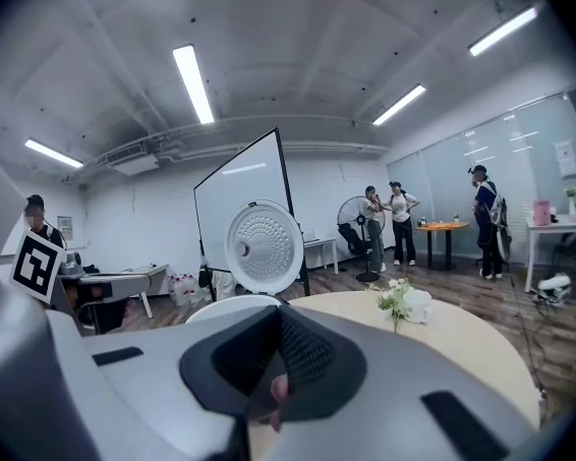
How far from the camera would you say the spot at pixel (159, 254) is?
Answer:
about 101.6 in
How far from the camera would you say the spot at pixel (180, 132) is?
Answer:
about 85.4 in
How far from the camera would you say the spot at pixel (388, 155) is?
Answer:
about 134.9 in
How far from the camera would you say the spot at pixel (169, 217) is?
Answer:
about 104.6 in
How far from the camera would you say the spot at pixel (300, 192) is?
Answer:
about 128.3 in
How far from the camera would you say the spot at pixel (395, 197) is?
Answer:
about 103.6 in
